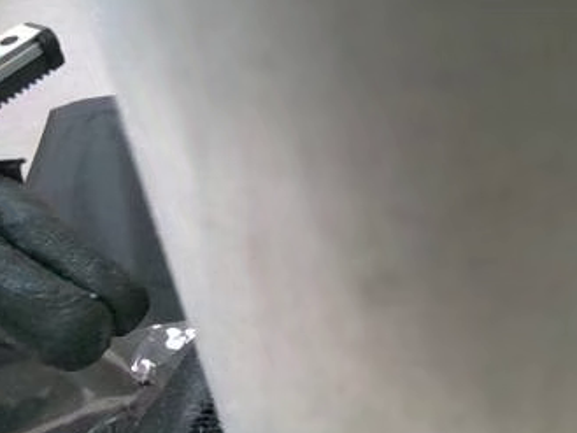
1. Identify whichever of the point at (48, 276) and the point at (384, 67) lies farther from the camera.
the point at (48, 276)
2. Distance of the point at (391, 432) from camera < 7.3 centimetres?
yes
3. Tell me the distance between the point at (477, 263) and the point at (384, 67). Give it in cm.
1.4 centimetres
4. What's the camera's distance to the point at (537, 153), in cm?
4.1 centimetres
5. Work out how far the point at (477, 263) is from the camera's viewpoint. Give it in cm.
4.6 centimetres
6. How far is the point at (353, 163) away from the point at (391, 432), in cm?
2.4 centimetres
